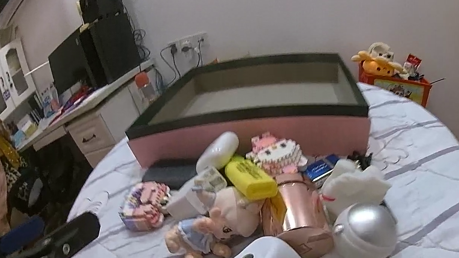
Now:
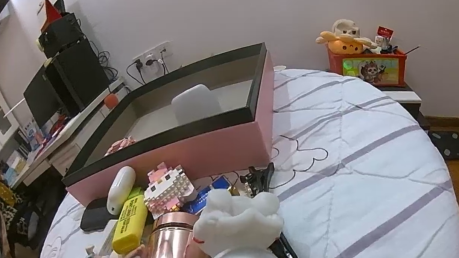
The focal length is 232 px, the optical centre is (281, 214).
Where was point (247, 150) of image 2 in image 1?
[353, 138]
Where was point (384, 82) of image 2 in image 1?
hidden
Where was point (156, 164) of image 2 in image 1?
[260, 133]
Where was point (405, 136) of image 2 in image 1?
[455, 152]
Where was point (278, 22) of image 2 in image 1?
[317, 34]
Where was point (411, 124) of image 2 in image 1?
[458, 144]
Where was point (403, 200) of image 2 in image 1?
out of view
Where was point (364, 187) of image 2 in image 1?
[437, 182]
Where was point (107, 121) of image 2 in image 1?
[173, 87]
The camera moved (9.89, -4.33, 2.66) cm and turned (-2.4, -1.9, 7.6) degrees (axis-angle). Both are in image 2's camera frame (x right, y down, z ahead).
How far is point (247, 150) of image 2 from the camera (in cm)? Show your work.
Match in image 1: (353, 138)
Lens distortion: too large to triangulate
Estimated depth: about 19.1 cm
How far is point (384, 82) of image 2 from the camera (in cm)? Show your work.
Match in image 1: hidden, so can't triangulate
Estimated depth: about 82.3 cm
